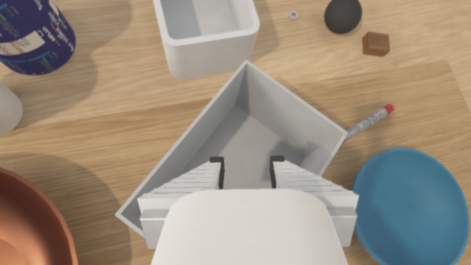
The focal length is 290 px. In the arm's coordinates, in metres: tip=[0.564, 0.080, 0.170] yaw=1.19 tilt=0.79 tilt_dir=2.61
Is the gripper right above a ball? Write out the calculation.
Ball: pixel (342, 16)
Where the gripper would land if lowered vertically: (228, 187)
Offset right in the image ≈ 0.125 m
Offset up in the image ≈ 0.188 m
Image right, in the arm's axes = (cos(yaw), sin(yaw)) = (cos(1.19), sin(1.19)) = (0.372, 0.928)
Image up, in the arm's axes = (-sin(yaw), cos(yaw)) = (-0.928, 0.372)
Move = offset right × image right + offset up × image up = 0.125 × (0.372, 0.928) + 0.188 × (-0.928, 0.372) = (-0.128, 0.186) m
Target = tip + move = (0.564, 0.080) + (-0.128, 0.186) = (0.436, 0.266) m
Distance to move = √((-0.128)² + 0.186²) = 0.226 m
Lined up (within 0.02 m)? 0.226 ≥ 0.02, so no
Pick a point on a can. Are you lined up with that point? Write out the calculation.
Can: pixel (31, 36)
Where the gripper would land if lowered vertically: (228, 187)
Offset right in the image ≈ -0.172 m
Offset up in the image ≈ 0.121 m
Image right, in the arm's axes = (cos(yaw), sin(yaw)) = (cos(1.19), sin(1.19)) = (0.372, 0.928)
Image up, in the arm's axes = (-sin(yaw), cos(yaw)) = (-0.928, 0.372)
Move = offset right × image right + offset up × image up = -0.172 × (0.372, 0.928) + 0.121 × (-0.928, 0.372) = (-0.176, -0.115) m
Target = tip + move = (0.564, 0.080) + (-0.176, -0.115) = (0.388, -0.035) m
Distance to move = √((-0.176)² + (-0.115)²) = 0.210 m
Lined up (within 0.02 m)? 0.210 ≥ 0.02, so no
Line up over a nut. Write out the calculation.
Nut: pixel (293, 14)
Where the gripper would land if lowered vertically: (228, 187)
Offset right in the image ≈ 0.081 m
Offset up in the image ≈ 0.213 m
Image right, in the arm's axes = (cos(yaw), sin(yaw)) = (cos(1.19), sin(1.19)) = (0.372, 0.928)
Image up, in the arm's axes = (-sin(yaw), cos(yaw)) = (-0.928, 0.372)
Move = offset right × image right + offset up × image up = 0.081 × (0.372, 0.928) + 0.213 × (-0.928, 0.372) = (-0.168, 0.154) m
Target = tip + move = (0.564, 0.080) + (-0.168, 0.154) = (0.396, 0.234) m
Distance to move = √((-0.168)² + 0.154²) = 0.228 m
Lined up before the move (within 0.02 m)? 0.228 ≥ 0.02, so no
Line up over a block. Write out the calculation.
Block: pixel (375, 44)
Where the gripper would land if lowered vertically: (228, 187)
Offset right in the image ≈ 0.176 m
Offset up in the image ≈ 0.171 m
Image right, in the arm's axes = (cos(yaw), sin(yaw)) = (cos(1.19), sin(1.19)) = (0.372, 0.928)
Image up, in the arm's axes = (-sin(yaw), cos(yaw)) = (-0.928, 0.372)
Move = offset right × image right + offset up × image up = 0.176 × (0.372, 0.928) + 0.171 × (-0.928, 0.372) = (-0.093, 0.227) m
Target = tip + move = (0.564, 0.080) + (-0.093, 0.227) = (0.471, 0.307) m
Distance to move = √((-0.093)² + 0.227²) = 0.245 m
Lined up before the move (within 0.02 m)? 0.245 ≥ 0.02, so no
